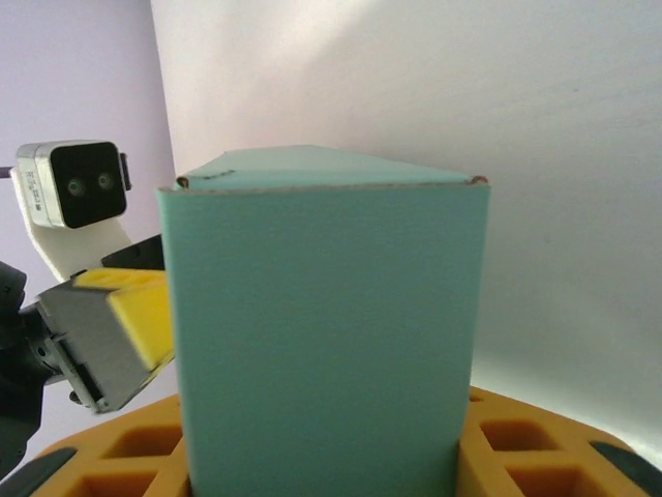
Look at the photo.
Camera-to-box seen at (325, 311) range (mm)?
Answer: 56 mm
What's the depth to the spot at pixel (329, 121) (mm)?
Answer: 203 mm
